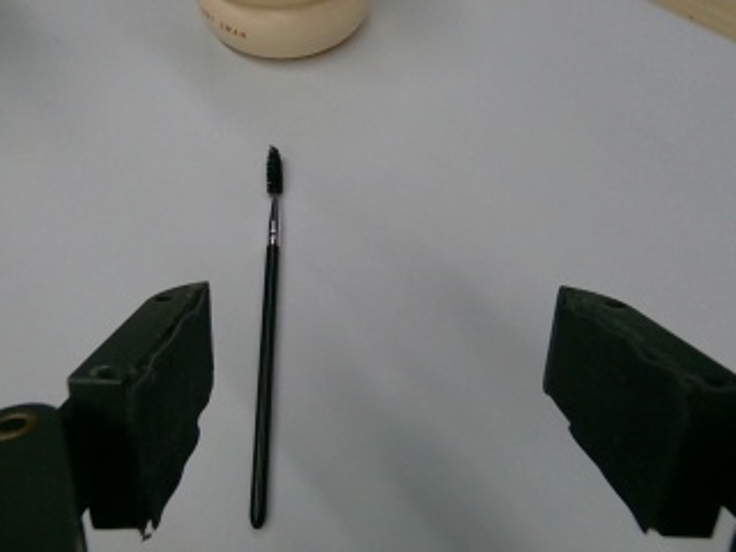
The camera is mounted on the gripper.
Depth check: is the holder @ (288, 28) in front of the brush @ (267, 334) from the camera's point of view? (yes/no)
no
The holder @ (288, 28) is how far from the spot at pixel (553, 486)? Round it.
That's roughly 25cm.
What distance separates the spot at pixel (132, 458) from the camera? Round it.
7cm, roughly.
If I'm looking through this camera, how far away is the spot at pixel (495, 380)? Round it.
Maybe 20cm.
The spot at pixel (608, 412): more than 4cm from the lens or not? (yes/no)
yes
